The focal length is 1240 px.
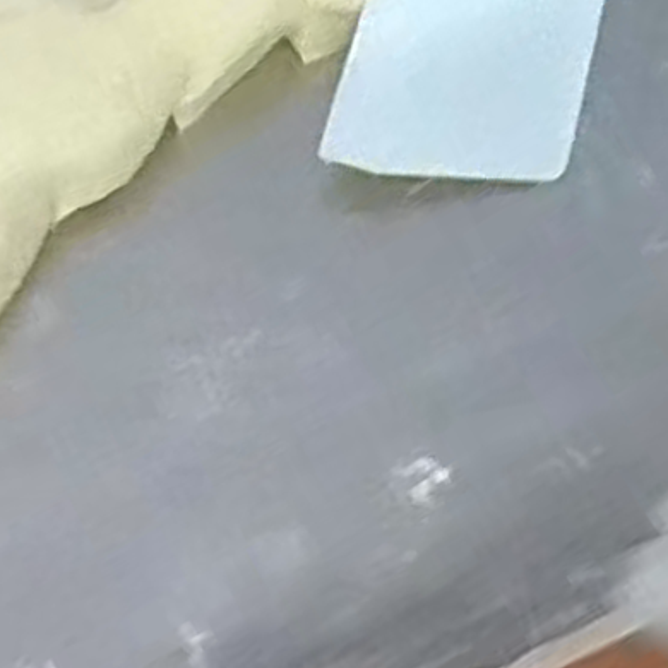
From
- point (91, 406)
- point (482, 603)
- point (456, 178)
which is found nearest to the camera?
point (482, 603)

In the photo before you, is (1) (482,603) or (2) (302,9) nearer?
(1) (482,603)

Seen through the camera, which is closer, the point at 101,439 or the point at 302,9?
the point at 101,439

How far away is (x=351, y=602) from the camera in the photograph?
1.782 ft

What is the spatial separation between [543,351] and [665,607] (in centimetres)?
22.8

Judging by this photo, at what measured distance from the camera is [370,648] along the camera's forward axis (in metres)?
0.529

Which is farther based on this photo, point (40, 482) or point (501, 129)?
point (501, 129)

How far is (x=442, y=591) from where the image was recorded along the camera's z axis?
1.774 ft

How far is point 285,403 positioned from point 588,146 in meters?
0.215

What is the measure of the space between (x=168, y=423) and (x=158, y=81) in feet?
0.606

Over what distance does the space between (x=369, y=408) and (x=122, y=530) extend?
126mm

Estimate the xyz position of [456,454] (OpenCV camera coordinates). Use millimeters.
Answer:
(57, 56, 575)

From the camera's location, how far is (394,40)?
662 millimetres

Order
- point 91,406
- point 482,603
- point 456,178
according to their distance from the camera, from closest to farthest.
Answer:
point 482,603 → point 91,406 → point 456,178

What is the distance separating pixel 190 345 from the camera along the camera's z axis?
610 mm

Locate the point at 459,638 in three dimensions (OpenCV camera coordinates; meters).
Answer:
(0.053, 0.129, 0.526)

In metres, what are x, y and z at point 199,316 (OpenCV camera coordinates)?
(-0.067, -0.009, 0.619)

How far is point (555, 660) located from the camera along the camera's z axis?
15.75 inches

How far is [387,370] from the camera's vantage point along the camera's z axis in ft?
1.968

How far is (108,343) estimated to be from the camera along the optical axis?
60.8cm

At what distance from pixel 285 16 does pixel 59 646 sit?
35.0cm

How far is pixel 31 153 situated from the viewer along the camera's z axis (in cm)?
62.1
